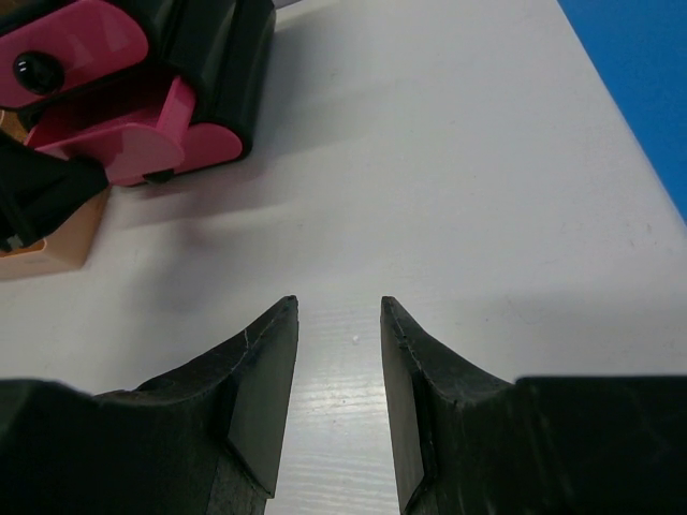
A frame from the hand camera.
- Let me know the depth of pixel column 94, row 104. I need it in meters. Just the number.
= 0.400
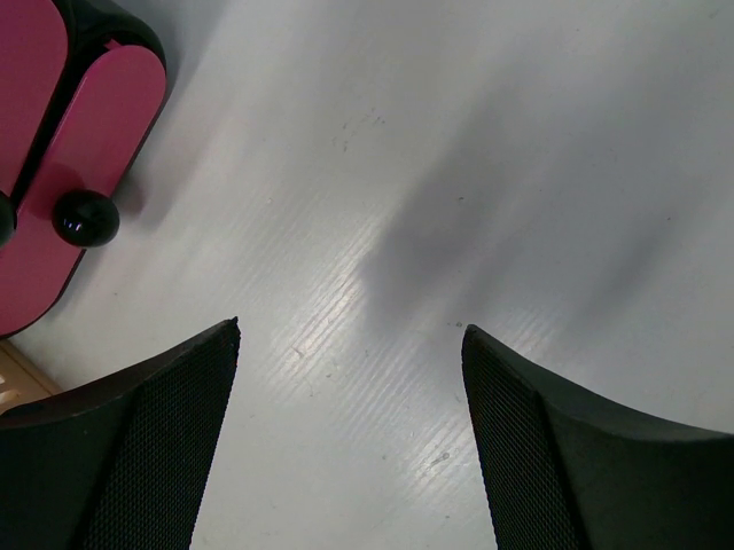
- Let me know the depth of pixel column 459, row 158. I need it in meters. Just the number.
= 0.222
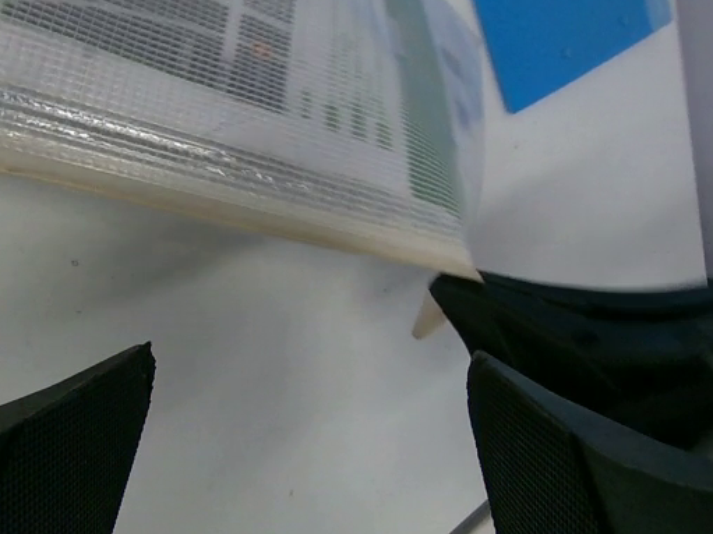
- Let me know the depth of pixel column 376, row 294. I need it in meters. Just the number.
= 0.350
